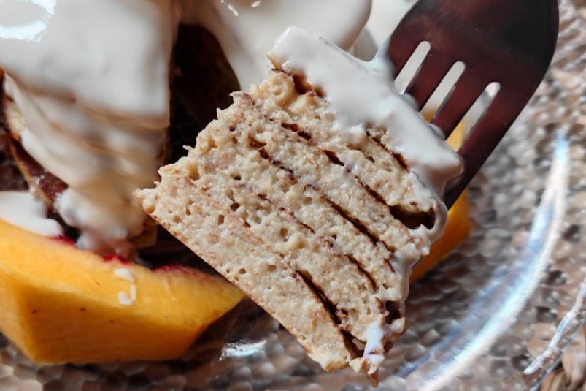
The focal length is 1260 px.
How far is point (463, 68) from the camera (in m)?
0.249
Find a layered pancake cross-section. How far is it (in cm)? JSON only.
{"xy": [313, 201], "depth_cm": 23.5}
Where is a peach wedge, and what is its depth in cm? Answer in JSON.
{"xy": [74, 294], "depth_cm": 25.4}
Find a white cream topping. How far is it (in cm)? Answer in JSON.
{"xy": [131, 43], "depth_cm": 25.6}
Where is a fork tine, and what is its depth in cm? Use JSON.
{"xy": [484, 138], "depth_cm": 24.9}
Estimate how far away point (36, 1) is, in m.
0.262
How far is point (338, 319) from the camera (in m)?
0.235
